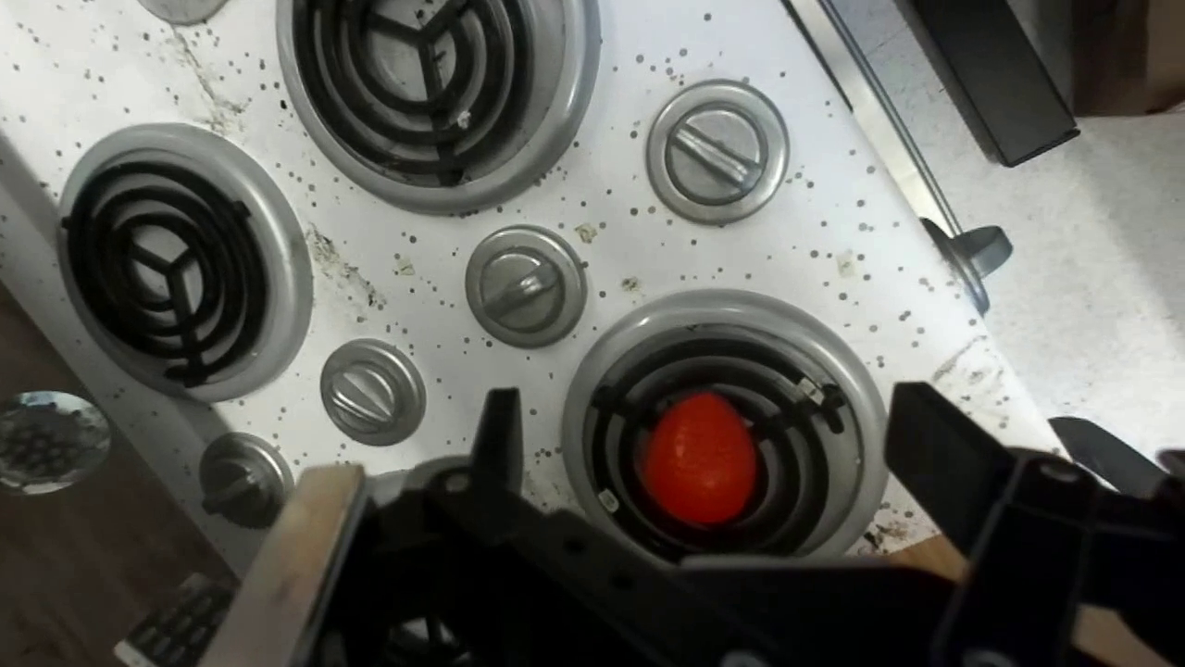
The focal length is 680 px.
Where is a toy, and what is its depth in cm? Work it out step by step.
Pixel: (701, 459)
Edges: (661, 416), (742, 512)
Size in pixels = √((742 − 661)² + (512 − 416)²) = 126 px
True size ≈ 4.9 cm
Depth = focal length × true size ÷ size in pixels = 680 × 4.9 ÷ 126 = 26.4 cm
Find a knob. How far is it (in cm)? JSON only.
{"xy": [526, 286], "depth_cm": 28.3}
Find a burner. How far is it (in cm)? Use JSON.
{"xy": [722, 306], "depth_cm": 27.3}
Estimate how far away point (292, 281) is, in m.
0.32
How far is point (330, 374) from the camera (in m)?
0.33
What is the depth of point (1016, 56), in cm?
72.2
